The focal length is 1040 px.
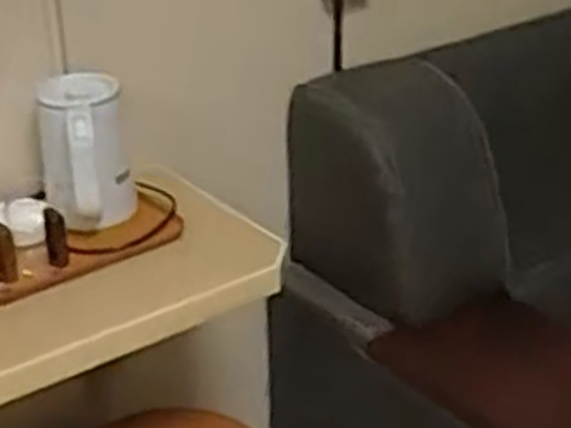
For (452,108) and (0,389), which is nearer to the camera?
(0,389)

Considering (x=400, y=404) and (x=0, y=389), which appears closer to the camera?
(x=0, y=389)

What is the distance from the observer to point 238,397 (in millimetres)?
1674

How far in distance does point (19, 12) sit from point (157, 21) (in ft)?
1.727

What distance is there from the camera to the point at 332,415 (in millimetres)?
1596

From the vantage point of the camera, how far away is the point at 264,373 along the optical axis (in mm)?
1669

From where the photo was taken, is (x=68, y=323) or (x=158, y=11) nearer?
(x=68, y=323)

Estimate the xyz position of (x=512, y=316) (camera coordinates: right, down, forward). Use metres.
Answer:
(0.324, 0.147, 1.536)

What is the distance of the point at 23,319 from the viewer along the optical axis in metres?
1.290

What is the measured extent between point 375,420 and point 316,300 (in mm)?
198

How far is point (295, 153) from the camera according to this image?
1671mm

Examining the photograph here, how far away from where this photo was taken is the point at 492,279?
5.106 feet

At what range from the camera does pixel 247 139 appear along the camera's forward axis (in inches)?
73.17

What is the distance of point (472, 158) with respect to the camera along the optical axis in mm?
1490

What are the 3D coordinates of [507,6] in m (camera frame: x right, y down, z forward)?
(0.334, -0.316, 1.612)

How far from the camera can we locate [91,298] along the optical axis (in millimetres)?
1328

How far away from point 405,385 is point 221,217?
364 millimetres

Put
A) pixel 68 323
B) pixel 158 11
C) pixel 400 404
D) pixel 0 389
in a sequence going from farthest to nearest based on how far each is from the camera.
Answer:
pixel 158 11
pixel 400 404
pixel 68 323
pixel 0 389

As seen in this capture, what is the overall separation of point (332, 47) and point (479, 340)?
0.510 metres

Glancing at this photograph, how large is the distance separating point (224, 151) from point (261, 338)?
0.391 m

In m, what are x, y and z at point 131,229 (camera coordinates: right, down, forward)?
(-0.198, 0.020, 1.315)

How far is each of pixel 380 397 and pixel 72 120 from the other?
60.8 centimetres

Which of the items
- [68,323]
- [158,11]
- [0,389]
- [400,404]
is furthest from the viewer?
[158,11]
